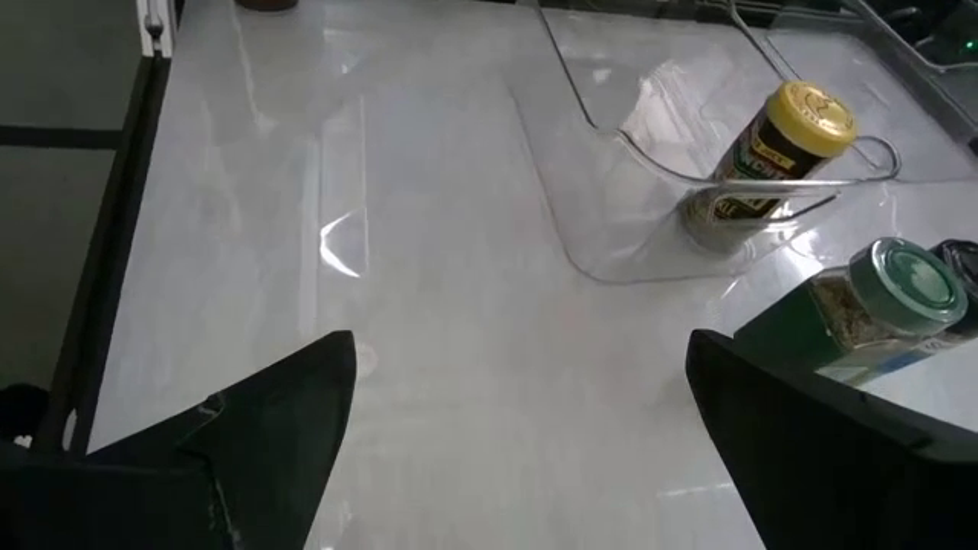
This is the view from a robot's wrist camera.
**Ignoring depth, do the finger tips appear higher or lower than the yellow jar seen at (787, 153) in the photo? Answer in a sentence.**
In the photo, the finger tips appear lower than the yellow jar seen at (787, 153).

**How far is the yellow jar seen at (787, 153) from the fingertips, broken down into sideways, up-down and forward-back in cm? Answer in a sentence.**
To land the fingertips on the yellow jar seen at (787, 153), translate the gripper 16.5 cm right, 2.1 cm up and 19.7 cm forward.

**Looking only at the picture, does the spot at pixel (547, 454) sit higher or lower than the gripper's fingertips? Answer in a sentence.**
In the picture, the spot at pixel (547, 454) appears lower than the gripper's fingertips.

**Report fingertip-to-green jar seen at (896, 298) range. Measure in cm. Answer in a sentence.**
From the end effector fingertips to the green jar seen at (896, 298) it is 19.0 cm.

